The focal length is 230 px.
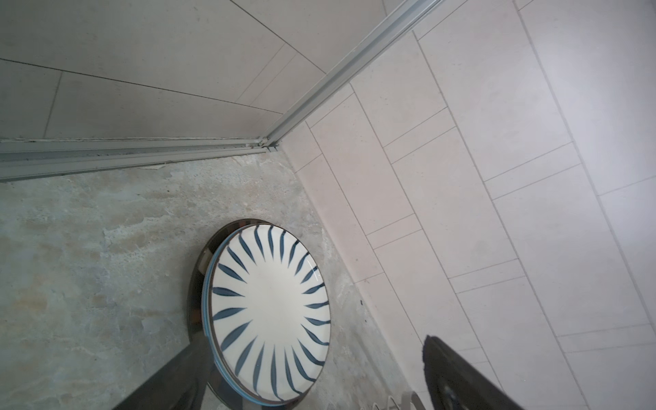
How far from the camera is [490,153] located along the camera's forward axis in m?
0.440

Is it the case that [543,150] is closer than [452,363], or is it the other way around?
[452,363]

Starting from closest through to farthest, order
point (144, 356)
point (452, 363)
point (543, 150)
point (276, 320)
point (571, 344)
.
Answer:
point (452, 363) → point (144, 356) → point (276, 320) → point (543, 150) → point (571, 344)

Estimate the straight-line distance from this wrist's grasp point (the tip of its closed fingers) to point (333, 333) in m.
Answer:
0.330

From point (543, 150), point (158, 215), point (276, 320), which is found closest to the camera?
point (158, 215)

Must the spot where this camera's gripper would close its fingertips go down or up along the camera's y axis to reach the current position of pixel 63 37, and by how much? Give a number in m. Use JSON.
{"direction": "up", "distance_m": 0.167}

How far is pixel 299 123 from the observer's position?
0.519m

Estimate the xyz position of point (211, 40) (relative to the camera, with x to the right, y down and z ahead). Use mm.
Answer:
(-106, -162, 226)

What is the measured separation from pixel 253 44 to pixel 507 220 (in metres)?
0.524

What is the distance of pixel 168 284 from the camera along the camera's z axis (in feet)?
0.756

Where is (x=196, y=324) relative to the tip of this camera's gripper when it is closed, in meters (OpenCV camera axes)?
(-0.117, 0.048, 0.125)

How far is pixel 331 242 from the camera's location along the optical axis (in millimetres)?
556

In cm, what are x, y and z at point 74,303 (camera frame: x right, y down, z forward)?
(-18.6, 6.2, 17.4)

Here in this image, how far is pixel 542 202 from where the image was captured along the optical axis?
1.391 ft

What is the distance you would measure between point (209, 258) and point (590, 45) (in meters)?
0.631

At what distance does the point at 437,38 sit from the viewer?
0.417 m

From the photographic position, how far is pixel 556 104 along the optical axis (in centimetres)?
39.0

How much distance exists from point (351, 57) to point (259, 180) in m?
0.267

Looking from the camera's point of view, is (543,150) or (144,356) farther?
(543,150)

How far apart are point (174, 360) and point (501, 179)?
0.555 metres

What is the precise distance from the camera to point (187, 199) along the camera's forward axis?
0.937 ft

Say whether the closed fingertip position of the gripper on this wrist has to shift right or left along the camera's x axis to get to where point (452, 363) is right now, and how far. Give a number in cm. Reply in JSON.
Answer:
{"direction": "right", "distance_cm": 4.6}

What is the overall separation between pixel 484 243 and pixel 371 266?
246mm

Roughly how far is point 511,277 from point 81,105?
2.298ft

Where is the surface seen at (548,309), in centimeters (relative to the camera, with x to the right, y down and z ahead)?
(46.0, 17.5, 45.6)

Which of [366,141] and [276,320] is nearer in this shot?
[276,320]

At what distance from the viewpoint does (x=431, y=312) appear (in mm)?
553
